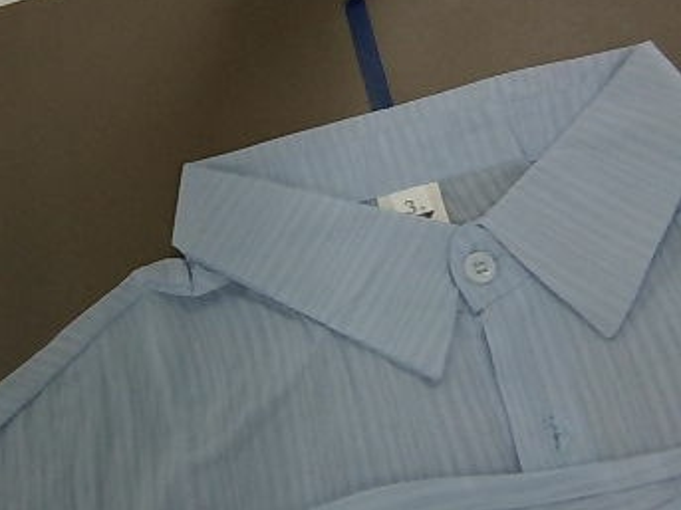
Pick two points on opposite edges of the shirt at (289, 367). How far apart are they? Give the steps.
Real span ≈ 15.0 cm
Edge pixels: (225, 156), (331, 501)
Apparent span = sqrt((331 - 225)^2 + (501 - 156)^2) = 361 px
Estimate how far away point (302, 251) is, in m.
0.375
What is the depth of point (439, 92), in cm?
39.9
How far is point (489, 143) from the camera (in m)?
0.383
